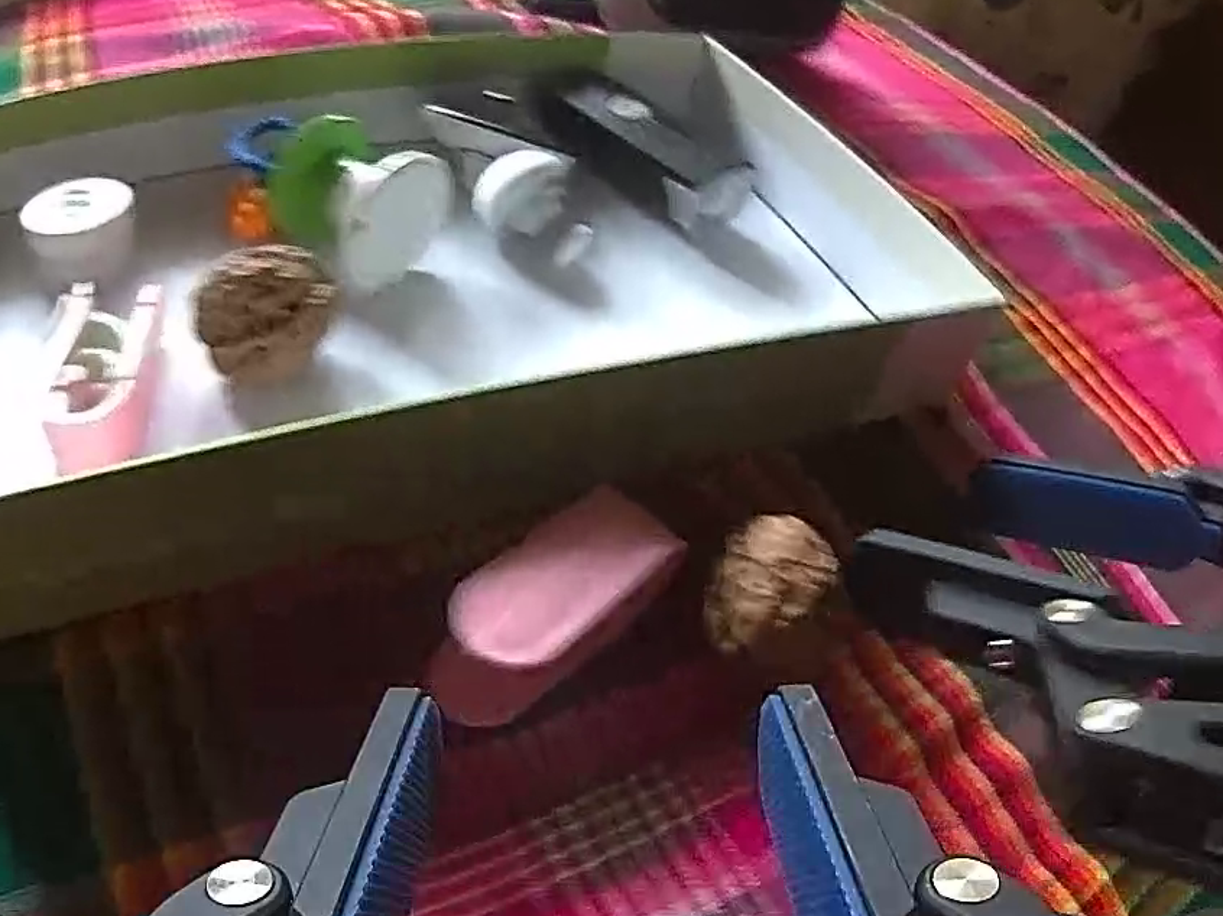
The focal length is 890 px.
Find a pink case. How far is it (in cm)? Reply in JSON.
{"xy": [570, 587], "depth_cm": 13.8}
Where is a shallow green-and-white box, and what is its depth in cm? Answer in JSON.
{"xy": [674, 372], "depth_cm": 16.0}
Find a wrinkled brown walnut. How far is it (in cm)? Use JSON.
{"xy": [265, 307], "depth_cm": 16.2}
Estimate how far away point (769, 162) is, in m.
0.261
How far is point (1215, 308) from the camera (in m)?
0.311
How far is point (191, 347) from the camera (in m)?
0.184
